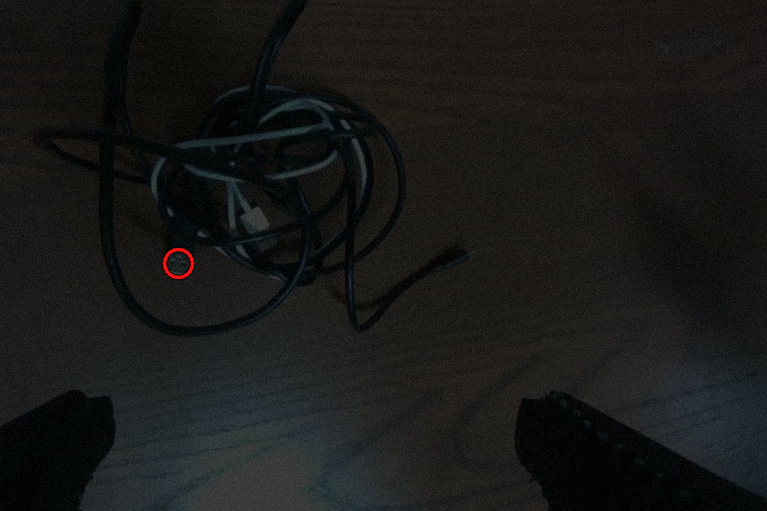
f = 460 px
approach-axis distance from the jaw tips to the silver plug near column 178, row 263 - 16 cm
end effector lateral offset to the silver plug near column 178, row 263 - Left: 8 cm
